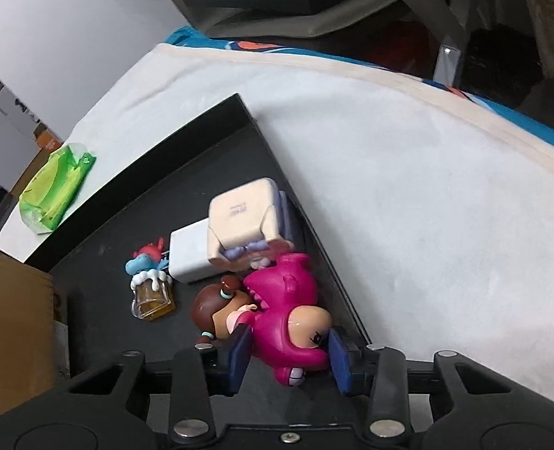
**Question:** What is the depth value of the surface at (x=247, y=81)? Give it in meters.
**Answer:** about 0.329 m

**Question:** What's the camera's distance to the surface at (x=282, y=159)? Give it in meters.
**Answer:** about 0.241 m

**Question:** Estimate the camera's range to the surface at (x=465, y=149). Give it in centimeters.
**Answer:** about 17.6 cm

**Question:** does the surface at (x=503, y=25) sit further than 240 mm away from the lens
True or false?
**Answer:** true

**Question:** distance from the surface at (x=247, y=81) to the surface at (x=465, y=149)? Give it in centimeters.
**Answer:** about 23.5 cm

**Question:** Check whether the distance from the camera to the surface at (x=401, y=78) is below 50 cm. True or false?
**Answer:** true

